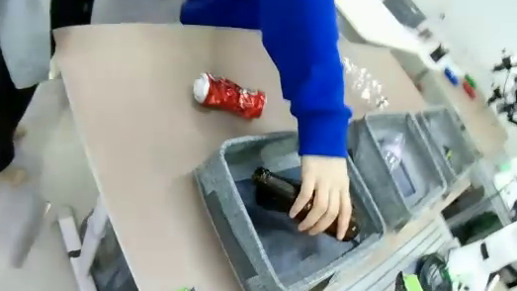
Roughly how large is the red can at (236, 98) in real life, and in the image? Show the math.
Actual size ≈ 13.2 cm
Opposite edges: (193, 86), (264, 107)
Apparent size = √((264 − 193)² + (107 − 86)²) = 74 px
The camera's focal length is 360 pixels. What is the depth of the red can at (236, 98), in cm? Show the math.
Distance from the camera = focal length × actual size ÷ apparent size = 360 × 13.2 ÷ 74 = 64.2 cm
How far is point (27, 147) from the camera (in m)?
1.31
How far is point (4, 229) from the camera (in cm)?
112.9
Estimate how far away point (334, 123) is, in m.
0.48
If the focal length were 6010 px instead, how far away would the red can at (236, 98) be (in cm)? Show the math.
Distance from the camera = focal length × actual size ÷ apparent size = 6010 × 13.2 ÷ 74 = 1072.1 cm
